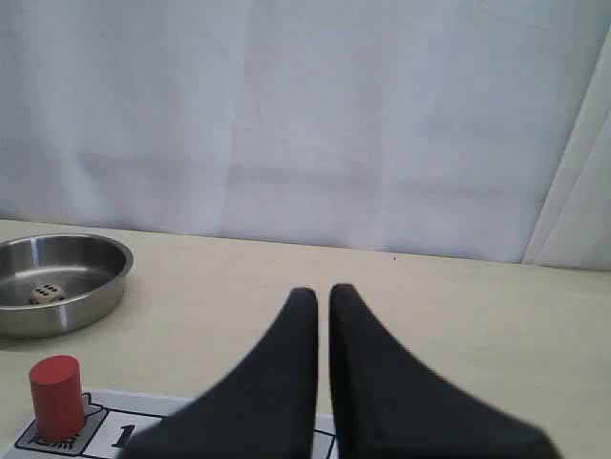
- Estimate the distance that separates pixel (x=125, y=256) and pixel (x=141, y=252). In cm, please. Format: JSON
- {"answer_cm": 11.3}
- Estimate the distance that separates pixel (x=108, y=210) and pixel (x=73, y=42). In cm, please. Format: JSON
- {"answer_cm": 24.6}
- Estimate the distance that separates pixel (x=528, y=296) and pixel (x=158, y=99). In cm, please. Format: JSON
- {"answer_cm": 58.0}
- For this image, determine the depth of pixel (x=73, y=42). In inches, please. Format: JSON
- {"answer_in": 25.3}
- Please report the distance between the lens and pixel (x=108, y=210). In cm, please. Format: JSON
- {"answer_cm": 73.7}
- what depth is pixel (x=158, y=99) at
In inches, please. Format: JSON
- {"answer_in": 26.2}
